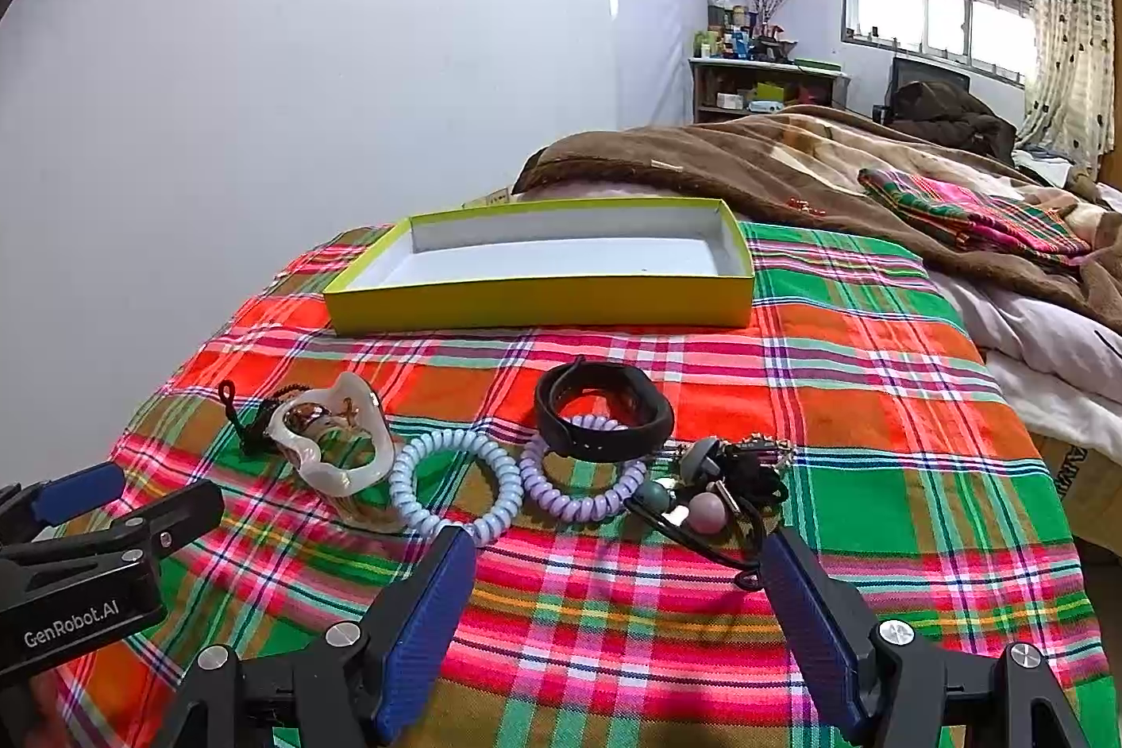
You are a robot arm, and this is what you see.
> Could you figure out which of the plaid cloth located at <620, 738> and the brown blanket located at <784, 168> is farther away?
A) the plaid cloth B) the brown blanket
B
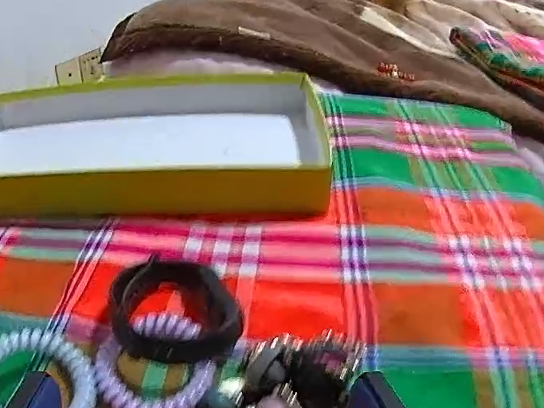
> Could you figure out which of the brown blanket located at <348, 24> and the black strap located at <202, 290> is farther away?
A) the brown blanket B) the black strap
A
